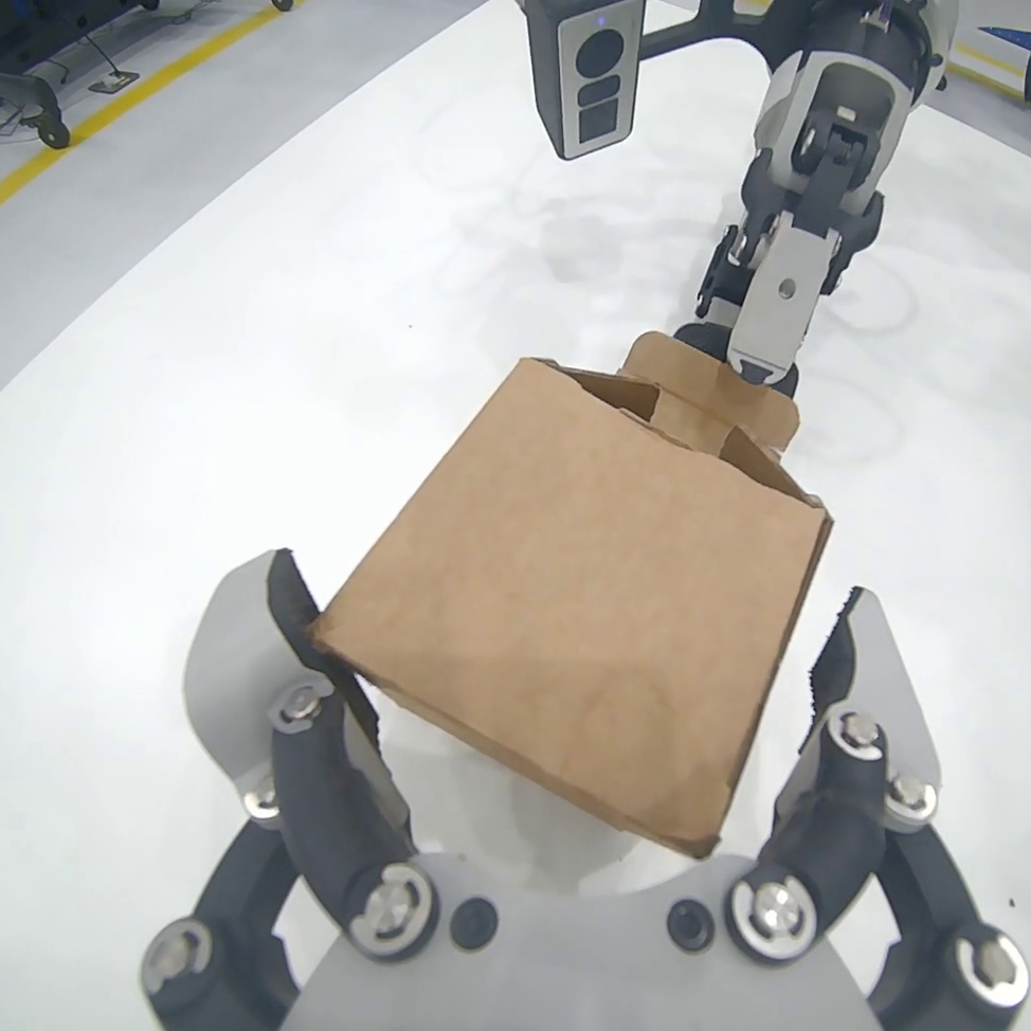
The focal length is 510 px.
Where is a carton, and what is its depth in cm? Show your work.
Pixel: (577, 594)
Edge pixels: (437, 465), (781, 656)
Size in the image = √((781 - 437)² + (656 - 465)²) = 393 px
Real size ≈ 8.0 cm
Depth = focal length × real size / size in the image = 510 × 8.0 / 393 = 10.4 cm
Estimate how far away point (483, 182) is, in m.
0.27
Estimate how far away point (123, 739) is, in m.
0.14
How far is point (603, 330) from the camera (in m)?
0.24
